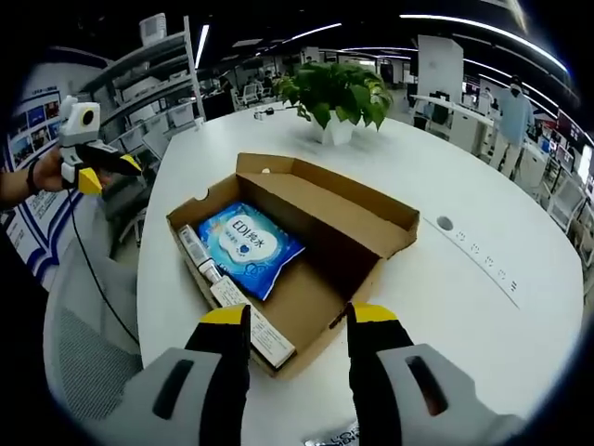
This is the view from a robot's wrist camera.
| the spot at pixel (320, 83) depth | 0.442 metres |
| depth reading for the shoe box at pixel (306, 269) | 0.281 metres |
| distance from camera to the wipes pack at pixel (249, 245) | 0.292 metres |
